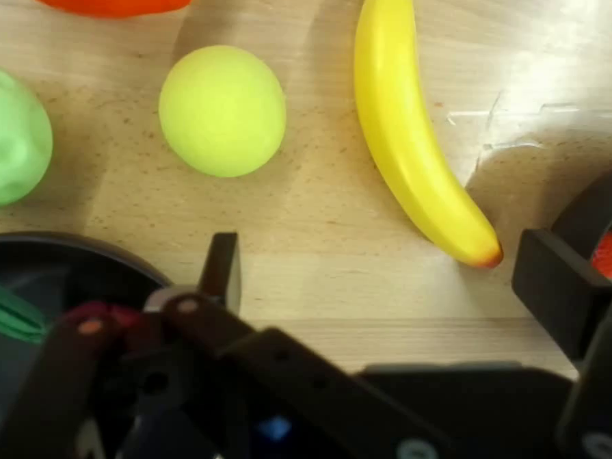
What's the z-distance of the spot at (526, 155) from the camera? 31.2 cm
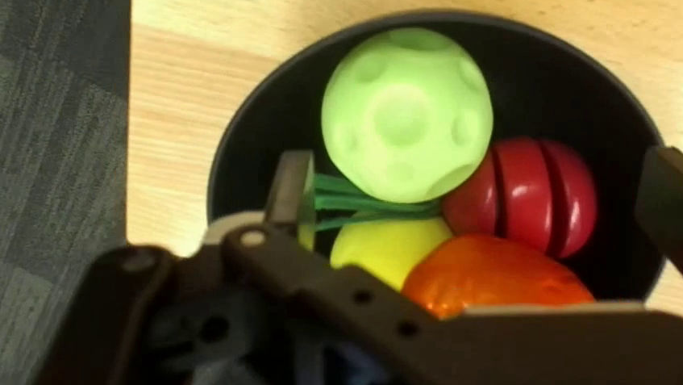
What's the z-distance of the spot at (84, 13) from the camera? 106.5 cm
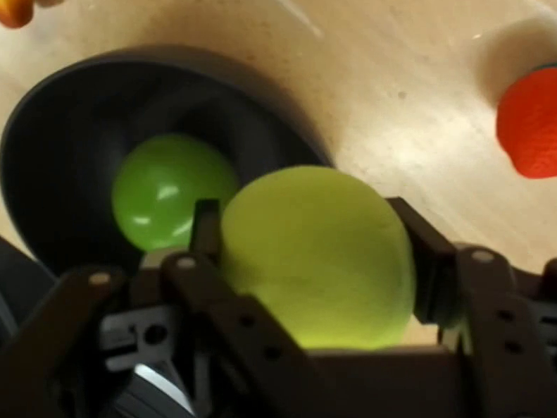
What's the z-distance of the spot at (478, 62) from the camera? 24.8 cm
